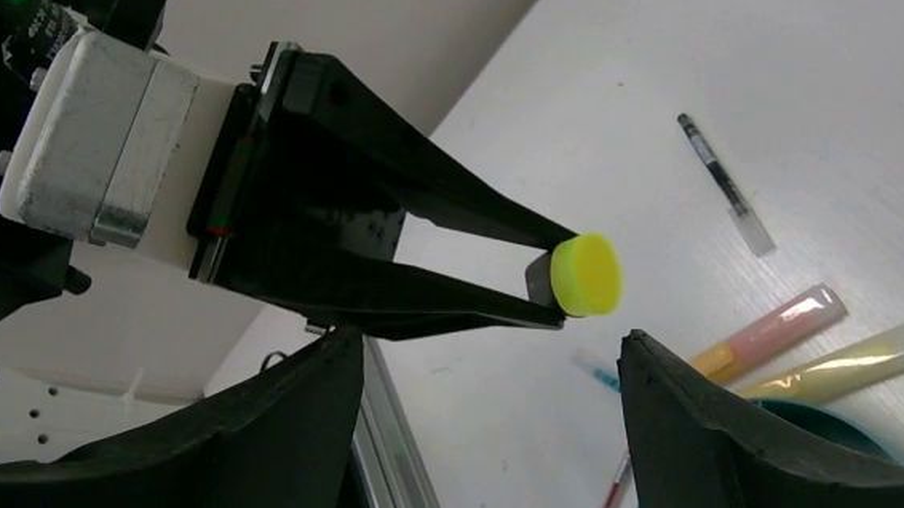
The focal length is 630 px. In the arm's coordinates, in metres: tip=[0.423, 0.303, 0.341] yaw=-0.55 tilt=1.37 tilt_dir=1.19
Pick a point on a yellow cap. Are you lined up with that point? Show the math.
Yellow cap: pixel (585, 273)
Going straight down, the gripper lands at: (842, 472)
Offset right in the picture ≈ 0.000 m
Offset up in the picture ≈ 0.032 m
Picture right, in the arm's axes = (cos(yaw), sin(yaw)) = (cos(-0.55), sin(-0.55)) = (0.853, -0.523)
Picture up, in the arm's axes = (-sin(yaw), cos(yaw)) = (0.523, 0.853)
Move = offset right × picture right + offset up × picture up = 0.000 × (0.853, -0.523) + 0.032 × (0.523, 0.853) = (0.017, 0.027) m
New position = tip + move = (0.423, 0.303) + (0.017, 0.027) = (0.440, 0.330) m
Length of the move = √(0.017² + 0.027²) = 0.032 m
Lined up (within 0.02 m)? 0.032 ≥ 0.02, so no
